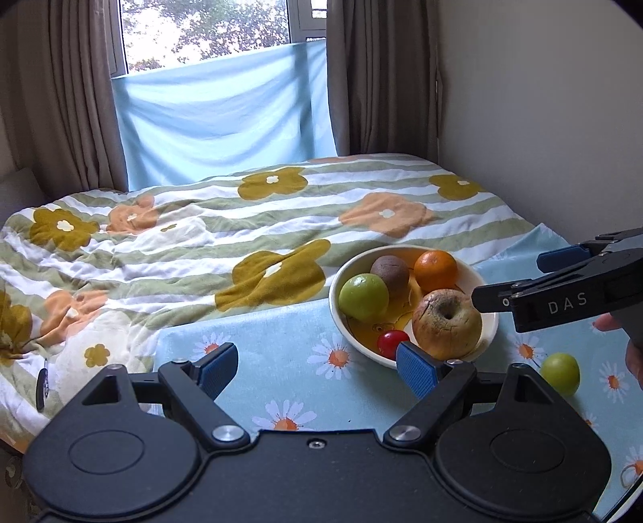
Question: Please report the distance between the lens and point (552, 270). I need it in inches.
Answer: 7.7 inches

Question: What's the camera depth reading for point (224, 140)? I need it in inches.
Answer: 52.7 inches

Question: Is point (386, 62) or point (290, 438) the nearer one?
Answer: point (290, 438)

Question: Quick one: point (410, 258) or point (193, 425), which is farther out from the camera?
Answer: point (410, 258)

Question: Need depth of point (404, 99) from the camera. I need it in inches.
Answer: 49.5 inches

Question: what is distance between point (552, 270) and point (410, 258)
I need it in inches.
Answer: 8.2 inches

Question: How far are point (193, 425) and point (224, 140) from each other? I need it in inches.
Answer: 60.4 inches

